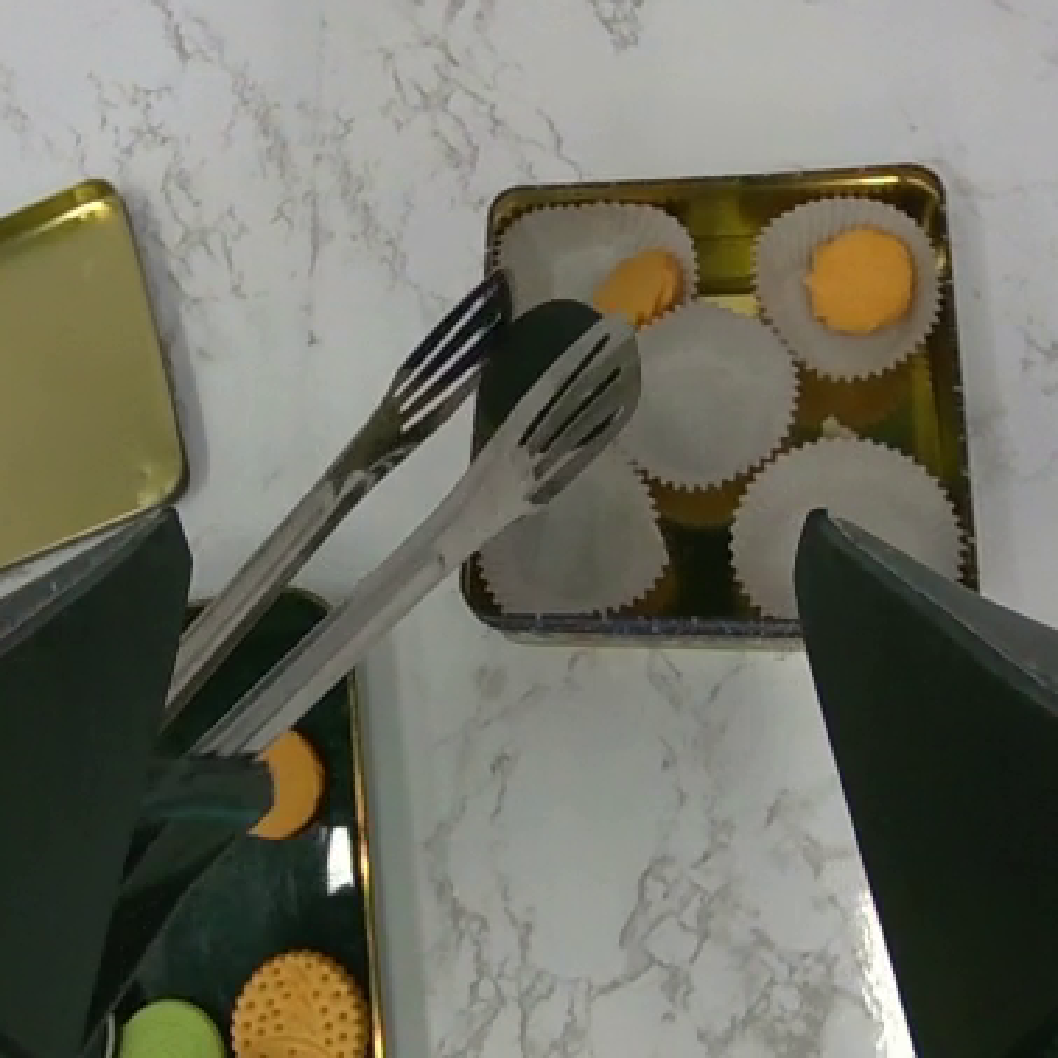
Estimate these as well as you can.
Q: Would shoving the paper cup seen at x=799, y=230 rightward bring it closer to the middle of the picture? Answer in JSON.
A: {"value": "no"}
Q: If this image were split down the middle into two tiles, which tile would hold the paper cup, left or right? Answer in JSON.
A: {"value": "right"}
